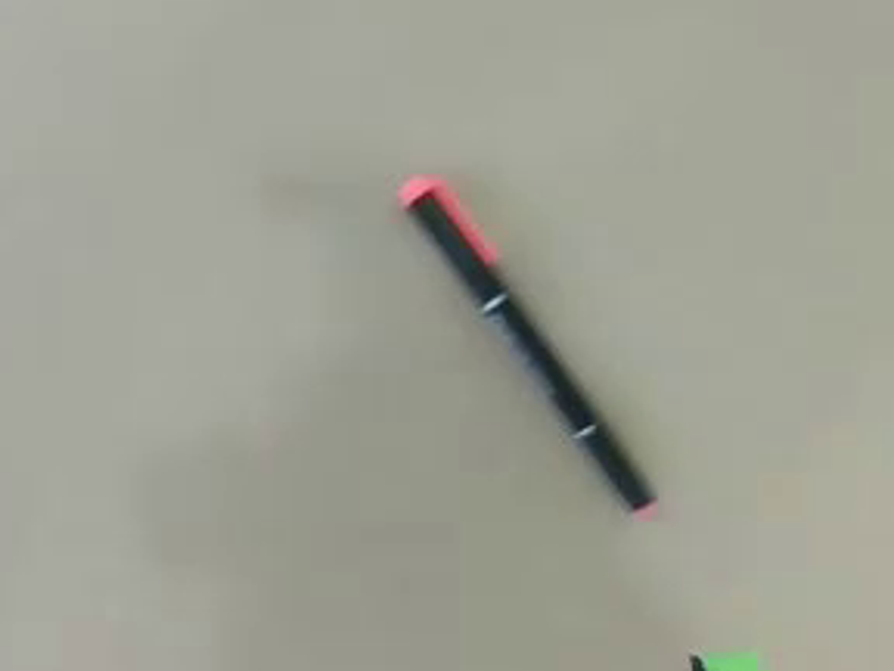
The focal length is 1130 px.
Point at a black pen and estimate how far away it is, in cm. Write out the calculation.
Pixel: (433, 203)
Endpoints: (412, 177), (653, 509)
Apparent size = sqrt((653 - 412)**2 + (509 - 177)**2) = 410 px
Physical size ~ 13.6 cm
Depth = focal length * physical size / apparent size = 1130 * 13.6 / 410 = 37.5 cm
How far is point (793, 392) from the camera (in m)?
0.366
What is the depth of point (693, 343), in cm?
36.9
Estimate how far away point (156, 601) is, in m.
0.401
